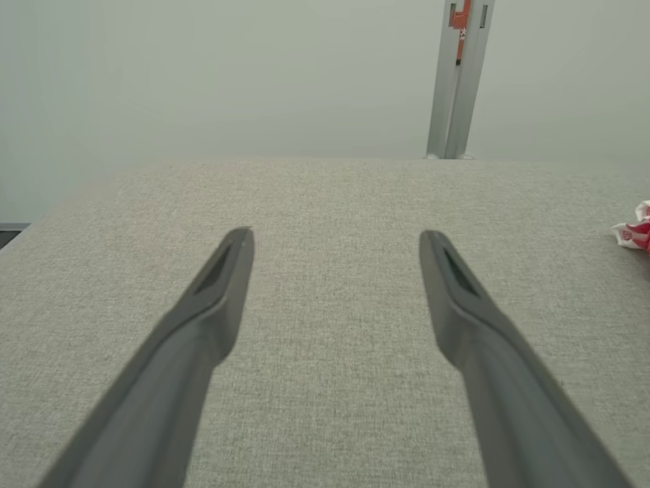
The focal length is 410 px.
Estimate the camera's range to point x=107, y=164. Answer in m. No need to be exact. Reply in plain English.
Point x=107, y=164 is at a depth of 0.81 meters.
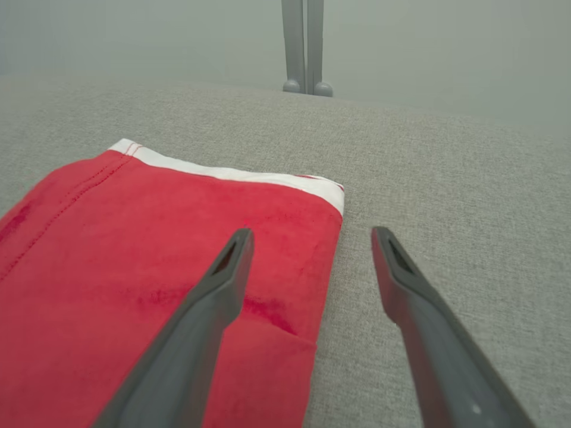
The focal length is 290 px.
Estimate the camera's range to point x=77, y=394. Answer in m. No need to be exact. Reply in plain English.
Point x=77, y=394 is at a depth of 0.10 meters.
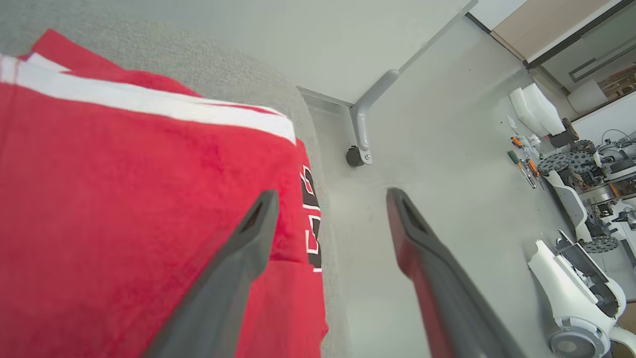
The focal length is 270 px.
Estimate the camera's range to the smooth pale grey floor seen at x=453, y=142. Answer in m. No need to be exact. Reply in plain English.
The smooth pale grey floor seen at x=453, y=142 is at a depth of 1.47 meters.
